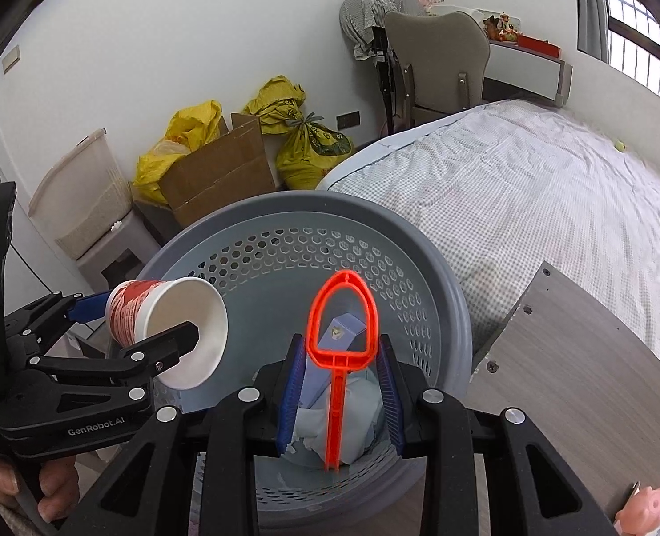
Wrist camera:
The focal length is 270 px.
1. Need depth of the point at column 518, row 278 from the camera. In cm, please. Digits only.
28.4
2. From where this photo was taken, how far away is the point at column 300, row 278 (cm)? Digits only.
30.4
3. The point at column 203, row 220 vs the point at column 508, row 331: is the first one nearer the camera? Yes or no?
No.
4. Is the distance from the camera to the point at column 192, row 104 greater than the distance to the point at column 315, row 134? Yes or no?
No.
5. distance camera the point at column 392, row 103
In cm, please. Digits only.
122.5
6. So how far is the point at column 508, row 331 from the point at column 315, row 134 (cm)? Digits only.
116.0
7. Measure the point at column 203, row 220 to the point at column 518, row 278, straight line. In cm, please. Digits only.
36.3
